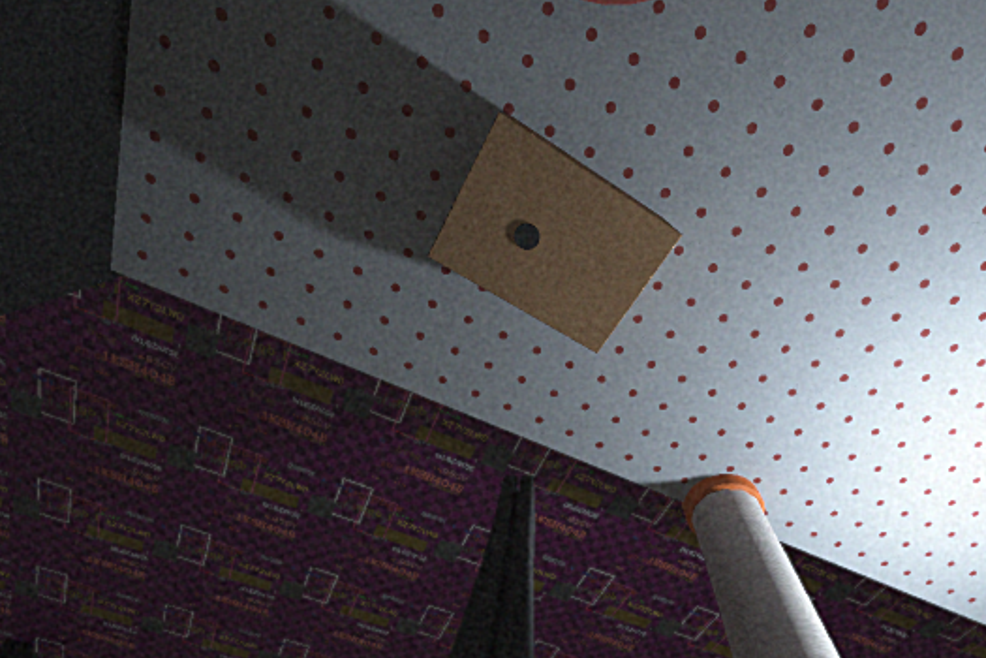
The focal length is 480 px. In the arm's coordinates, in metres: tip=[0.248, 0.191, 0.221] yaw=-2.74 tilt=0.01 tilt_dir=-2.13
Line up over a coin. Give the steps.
Coin: pixel (526, 235)
Where the gripper would land: (550, 243)
Error right in the picture: about -0.017 m
Error up in the picture: about 0.006 m
Picture right, in the arm's axes = (cos(yaw), sin(yaw)) = (cos(-2.74), sin(-2.74)) = (-0.920, -0.391)
Picture up, in the arm's axes = (-sin(yaw), cos(yaw)) = (0.391, -0.920)
Move = error right * picture right + error up * picture up = -0.017 * (-0.920, -0.391) + 0.006 * (0.391, -0.920) = (0.018, 0.001) m
New position = tip + move = (0.248, 0.191) + (0.018, 0.001) = (0.266, 0.192) m
Length of the move = sqrt(0.018^2 + 0.001^2) = 0.018 m
Lined up before the move (within 0.02 m)? 0.018 < 0.02, so yes
